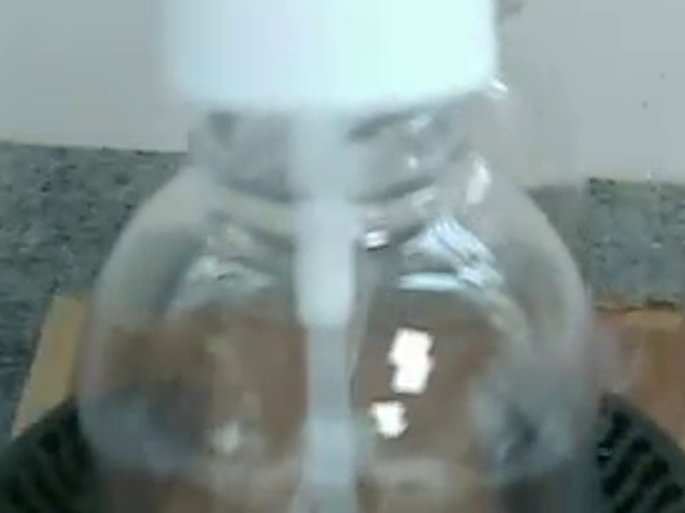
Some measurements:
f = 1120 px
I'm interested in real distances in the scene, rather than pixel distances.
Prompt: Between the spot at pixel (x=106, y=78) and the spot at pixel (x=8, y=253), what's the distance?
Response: 51 millimetres

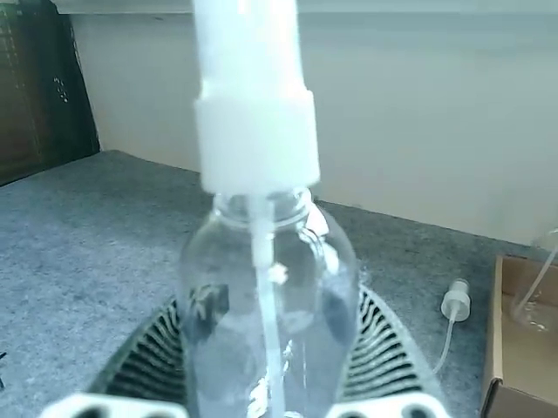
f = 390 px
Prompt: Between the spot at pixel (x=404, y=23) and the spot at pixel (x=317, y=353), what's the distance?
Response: 419 millimetres

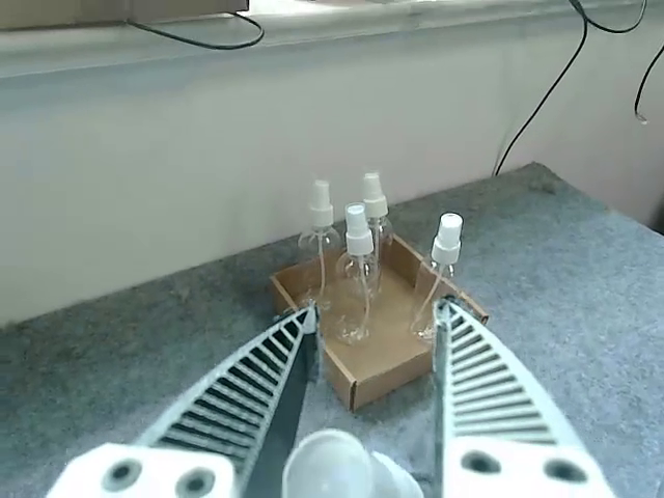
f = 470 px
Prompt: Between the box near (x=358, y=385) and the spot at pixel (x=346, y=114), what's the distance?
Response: 306 millimetres

